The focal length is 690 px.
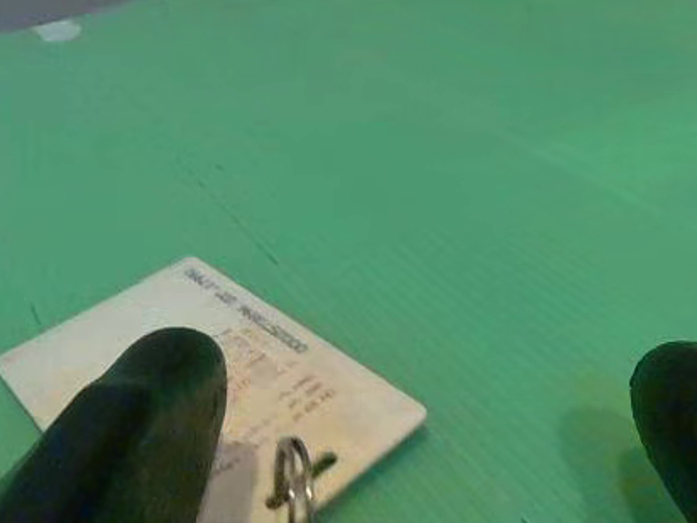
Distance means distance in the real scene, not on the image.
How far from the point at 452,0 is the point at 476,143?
13.1 cm

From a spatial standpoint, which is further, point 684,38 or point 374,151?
point 684,38

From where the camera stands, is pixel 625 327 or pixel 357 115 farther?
pixel 357 115

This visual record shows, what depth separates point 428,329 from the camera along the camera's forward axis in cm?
15.9

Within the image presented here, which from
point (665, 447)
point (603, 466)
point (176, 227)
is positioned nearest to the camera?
point (665, 447)

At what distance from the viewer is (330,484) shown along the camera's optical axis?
11.5 cm

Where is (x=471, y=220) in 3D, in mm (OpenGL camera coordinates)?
(34, 11, -191)

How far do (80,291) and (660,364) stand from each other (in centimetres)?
14.6

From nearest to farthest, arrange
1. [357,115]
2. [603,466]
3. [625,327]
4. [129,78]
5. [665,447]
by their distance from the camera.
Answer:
[665,447]
[603,466]
[625,327]
[357,115]
[129,78]

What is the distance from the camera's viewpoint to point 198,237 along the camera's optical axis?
0.650 feet

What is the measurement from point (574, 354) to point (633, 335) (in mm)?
15

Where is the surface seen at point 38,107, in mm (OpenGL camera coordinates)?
(-120, 59, -280)

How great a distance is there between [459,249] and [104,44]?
22.2 centimetres

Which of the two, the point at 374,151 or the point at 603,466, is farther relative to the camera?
the point at 374,151

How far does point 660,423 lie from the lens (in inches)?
3.51

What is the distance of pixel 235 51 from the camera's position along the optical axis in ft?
0.994

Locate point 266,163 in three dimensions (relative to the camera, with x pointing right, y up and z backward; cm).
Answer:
(-2.6, 3.1, -22.7)

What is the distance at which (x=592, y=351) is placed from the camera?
0.148m

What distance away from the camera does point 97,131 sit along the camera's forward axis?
0.845 feet

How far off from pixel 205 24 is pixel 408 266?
0.206 meters

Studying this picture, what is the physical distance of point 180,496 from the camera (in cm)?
8.2

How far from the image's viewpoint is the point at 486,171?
0.210 meters

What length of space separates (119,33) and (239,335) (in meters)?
0.238
